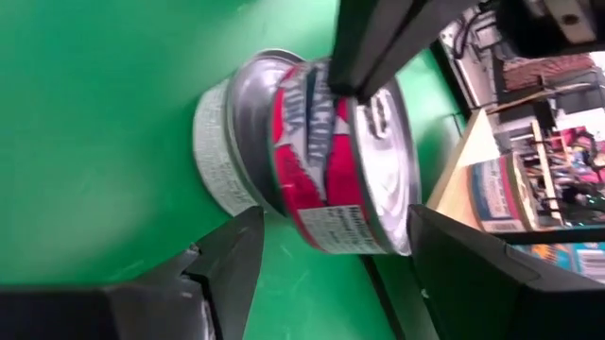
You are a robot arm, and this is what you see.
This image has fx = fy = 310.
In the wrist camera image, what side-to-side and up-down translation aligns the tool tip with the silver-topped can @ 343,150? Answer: right: 0.002 m; up: 0.029 m
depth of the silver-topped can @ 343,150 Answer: 0.090 m
